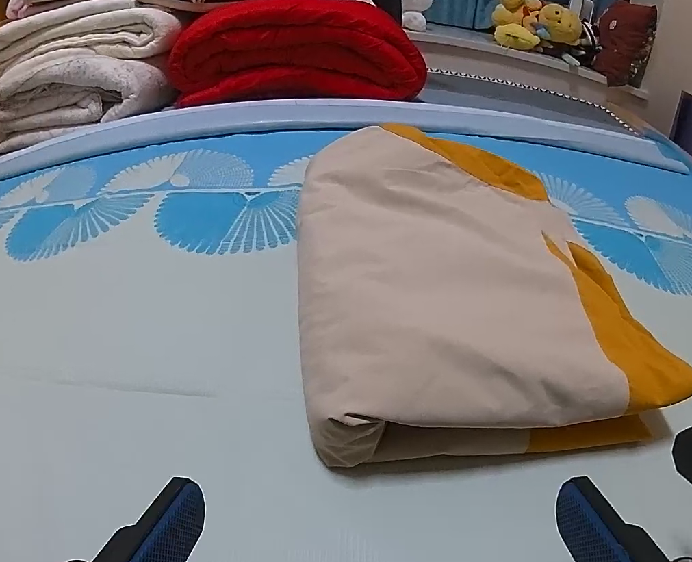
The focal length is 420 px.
Query: Please verify whether the lens is less than 60cm from pixel column 191, row 447. Return JSON.
Result: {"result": true}
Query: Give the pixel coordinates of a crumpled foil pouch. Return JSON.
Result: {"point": null}
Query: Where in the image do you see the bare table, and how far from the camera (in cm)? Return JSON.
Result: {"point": null, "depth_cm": null}
Query: Is the pale blue bed sheet at column 41, row 414 nearer than 50cm to the camera or not? Return JSON.
Result: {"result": true}
